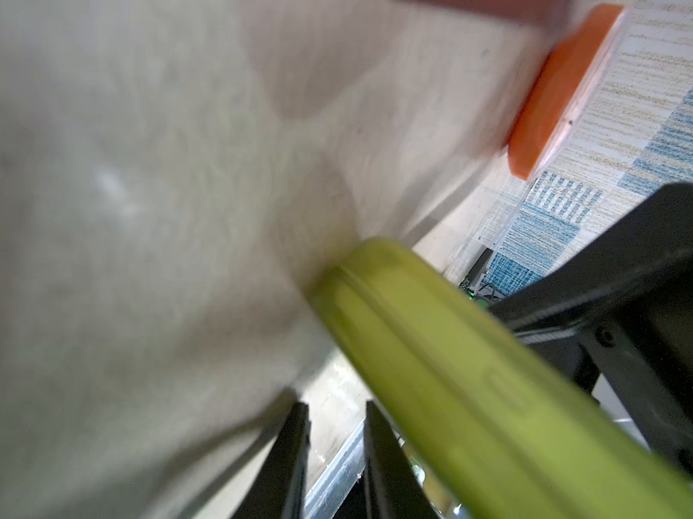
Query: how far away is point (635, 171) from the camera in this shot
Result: Estimated at 45.6 cm.
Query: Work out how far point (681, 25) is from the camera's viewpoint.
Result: Around 36.4 cm.
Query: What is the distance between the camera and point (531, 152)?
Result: It's about 13.4 cm away.
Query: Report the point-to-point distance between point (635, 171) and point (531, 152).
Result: I'd say 49.1 cm.
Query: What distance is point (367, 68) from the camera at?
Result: About 4.0 cm.
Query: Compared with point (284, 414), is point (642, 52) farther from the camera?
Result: Yes
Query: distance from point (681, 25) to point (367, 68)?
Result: My estimate is 57.9 cm.
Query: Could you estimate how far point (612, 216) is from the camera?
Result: I'd estimate 50.2 cm.
